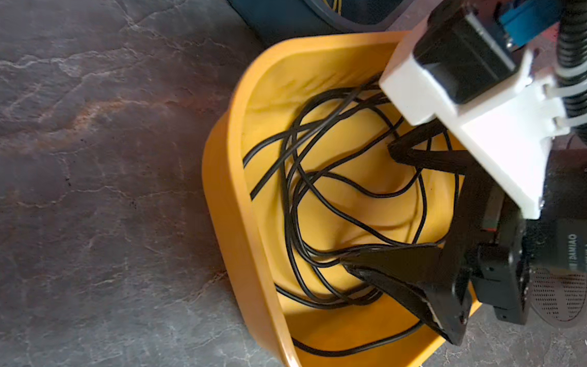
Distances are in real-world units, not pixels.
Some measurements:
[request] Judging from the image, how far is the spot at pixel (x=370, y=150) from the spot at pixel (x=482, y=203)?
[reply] Best guess: 0.115 meters.
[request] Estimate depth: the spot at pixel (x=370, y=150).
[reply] The depth is 0.276 meters.
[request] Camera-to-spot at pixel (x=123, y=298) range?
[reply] Depth: 0.174 meters.
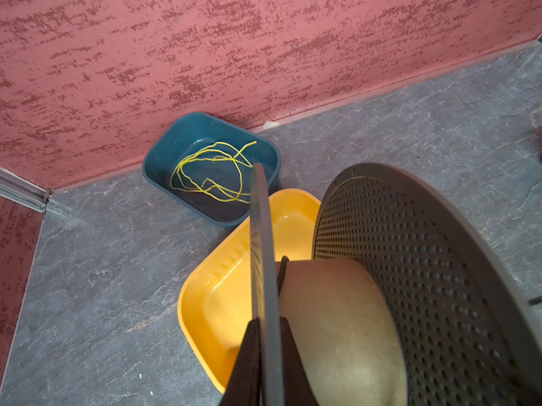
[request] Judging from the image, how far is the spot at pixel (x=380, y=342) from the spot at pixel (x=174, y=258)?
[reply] Best guess: 0.374 meters.
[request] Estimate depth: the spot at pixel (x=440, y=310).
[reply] The depth is 0.085 meters.
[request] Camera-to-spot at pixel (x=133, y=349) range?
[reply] Depth: 0.352 meters.
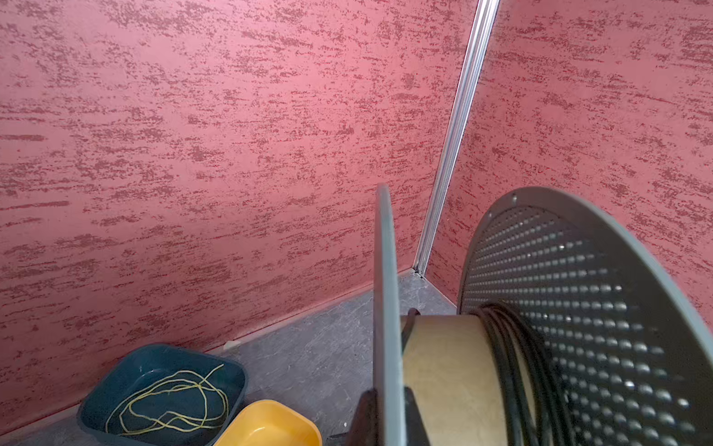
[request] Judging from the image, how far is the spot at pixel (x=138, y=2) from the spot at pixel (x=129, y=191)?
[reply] Best guess: 0.242 meters.
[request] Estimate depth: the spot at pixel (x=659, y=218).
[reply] The depth is 0.523 meters.
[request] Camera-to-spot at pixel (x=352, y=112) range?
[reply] Depth: 0.655 meters.
